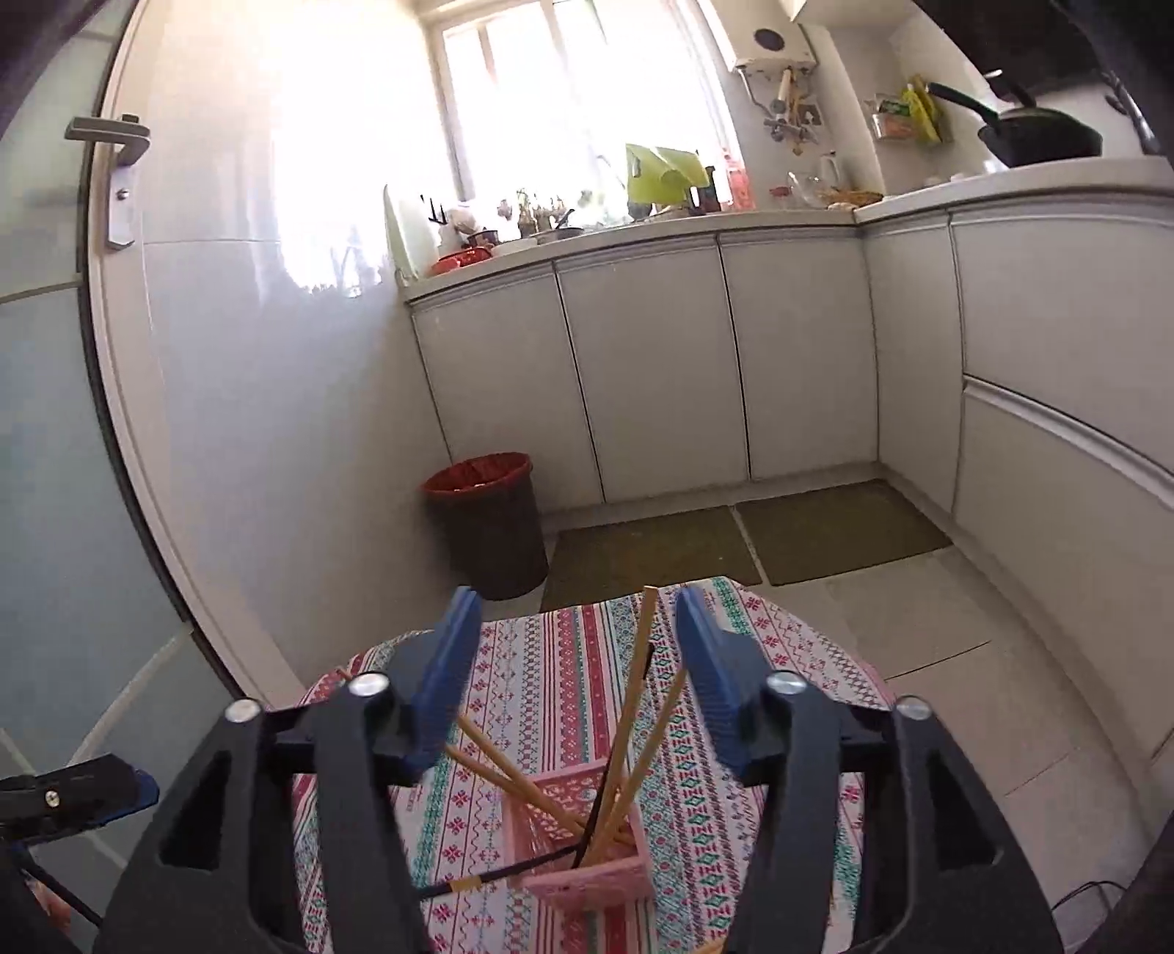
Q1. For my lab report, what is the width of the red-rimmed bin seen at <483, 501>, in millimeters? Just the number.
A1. 220

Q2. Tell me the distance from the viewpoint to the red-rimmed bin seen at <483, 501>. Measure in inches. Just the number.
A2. 37

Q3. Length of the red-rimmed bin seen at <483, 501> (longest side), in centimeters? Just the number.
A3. 36

